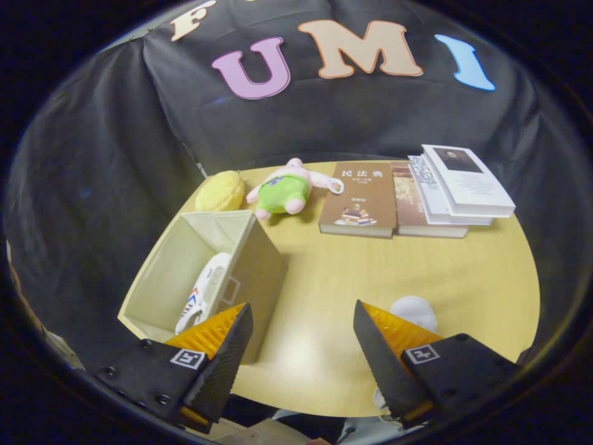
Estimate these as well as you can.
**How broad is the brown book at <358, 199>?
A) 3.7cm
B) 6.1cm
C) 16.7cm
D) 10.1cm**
C)

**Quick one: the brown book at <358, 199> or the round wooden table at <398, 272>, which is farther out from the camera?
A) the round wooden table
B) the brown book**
B)

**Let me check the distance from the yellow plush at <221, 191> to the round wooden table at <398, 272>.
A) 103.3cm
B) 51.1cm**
B)

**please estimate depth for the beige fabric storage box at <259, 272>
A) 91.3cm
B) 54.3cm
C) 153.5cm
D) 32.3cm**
D)

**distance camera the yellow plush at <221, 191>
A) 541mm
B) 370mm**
A)

